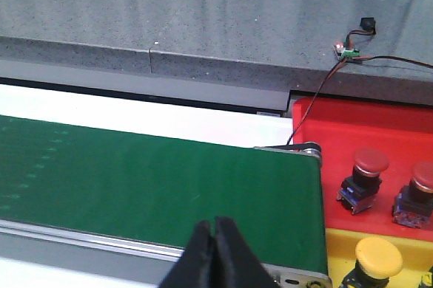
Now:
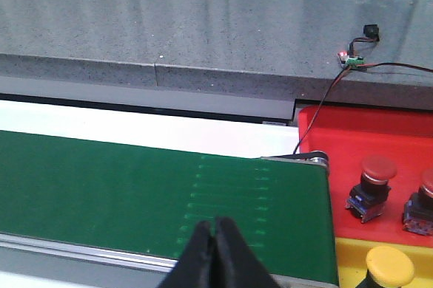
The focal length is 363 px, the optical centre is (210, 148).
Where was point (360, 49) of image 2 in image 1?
[356, 42]
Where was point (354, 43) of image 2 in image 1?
[351, 36]
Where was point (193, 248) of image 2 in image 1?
on the gripper
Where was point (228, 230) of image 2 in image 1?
on the gripper
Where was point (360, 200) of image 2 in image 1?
[352, 192]
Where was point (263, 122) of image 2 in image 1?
[258, 113]
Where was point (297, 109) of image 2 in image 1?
[292, 100]
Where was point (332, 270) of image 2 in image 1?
[322, 260]
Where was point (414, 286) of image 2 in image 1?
[401, 277]
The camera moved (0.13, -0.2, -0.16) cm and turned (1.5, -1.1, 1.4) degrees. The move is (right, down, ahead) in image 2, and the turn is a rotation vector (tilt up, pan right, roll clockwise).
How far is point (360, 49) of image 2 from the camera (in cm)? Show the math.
Same point in image 1: (356, 42)
Lens distortion: small
With the camera's turn undone = (356, 42) rotated by (-1.5, 1.1, -1.4) degrees = (361, 48)
Disparity in x = 361 - 360 = 1 px, too small to triangulate
Estimated depth ≈ 59.7 cm
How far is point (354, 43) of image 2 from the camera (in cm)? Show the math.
Same point in image 1: (351, 36)
Lens distortion: small
With the camera's turn undone = (351, 36) rotated by (-1.5, 1.1, -1.4) degrees = (355, 42)
Disparity in x = 355 - 354 = 1 px, too small to triangulate
Estimated depth ≈ 61.4 cm
